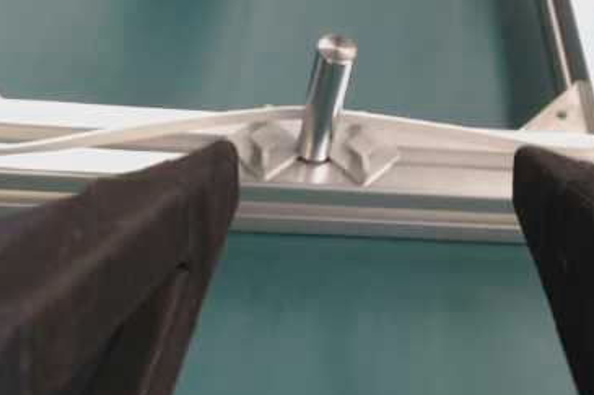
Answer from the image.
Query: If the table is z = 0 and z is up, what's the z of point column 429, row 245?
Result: It's 0.000 metres up.
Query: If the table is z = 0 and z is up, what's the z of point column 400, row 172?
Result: It's 0.028 metres up.
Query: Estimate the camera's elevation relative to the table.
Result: It's 0.309 metres up.
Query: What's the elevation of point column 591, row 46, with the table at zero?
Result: It's 0.028 metres up.
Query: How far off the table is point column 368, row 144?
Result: It's 0.035 metres up.
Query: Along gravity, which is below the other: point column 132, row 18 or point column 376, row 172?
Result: It's point column 132, row 18.
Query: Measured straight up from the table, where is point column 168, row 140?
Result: It's 0.028 metres up.
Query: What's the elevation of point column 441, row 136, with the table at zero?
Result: Its height is 0.031 metres.
